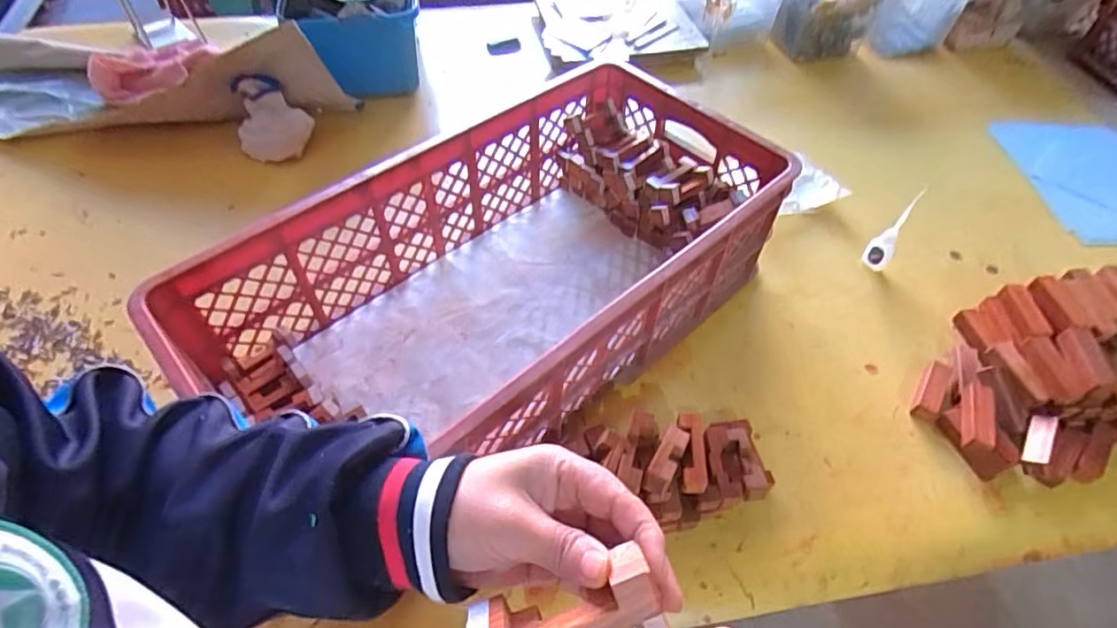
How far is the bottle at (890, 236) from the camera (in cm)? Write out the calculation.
Edges: (926, 190), (864, 265)
Actual size ≈ 13.1 cm
Apparent size = √((926 − 864)² + (265 − 190)²) = 97 px
Focal length ≈ 580 px
Distance = focal length × actual size / apparent size = 580 × 13.1 / 97 = 78.3 cm
